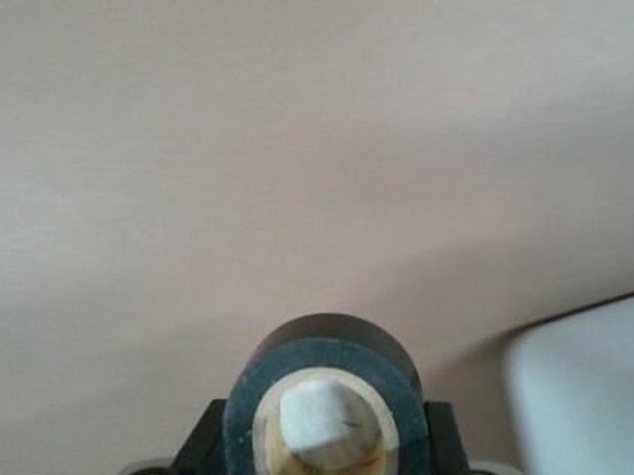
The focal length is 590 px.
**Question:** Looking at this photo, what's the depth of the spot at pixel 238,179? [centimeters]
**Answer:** around 24.1 centimeters

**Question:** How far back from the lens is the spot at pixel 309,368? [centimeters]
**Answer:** around 13.4 centimeters

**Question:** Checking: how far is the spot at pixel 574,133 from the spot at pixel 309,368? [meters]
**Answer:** around 0.175 meters

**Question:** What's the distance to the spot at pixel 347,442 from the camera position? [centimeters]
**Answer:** around 15.0 centimeters

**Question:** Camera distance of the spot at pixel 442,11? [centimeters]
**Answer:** around 23.8 centimeters

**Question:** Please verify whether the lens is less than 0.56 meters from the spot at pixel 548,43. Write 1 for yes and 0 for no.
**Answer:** 1

